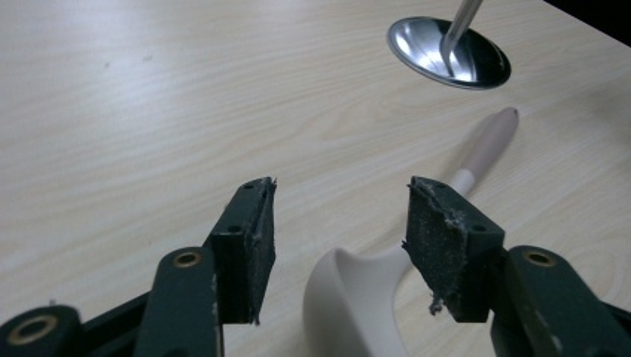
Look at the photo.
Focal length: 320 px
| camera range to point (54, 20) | 31 centimeters |
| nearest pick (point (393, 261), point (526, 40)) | Point (393, 261) |
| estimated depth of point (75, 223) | 19 centimeters |
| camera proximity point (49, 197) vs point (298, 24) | Point (49, 197) |
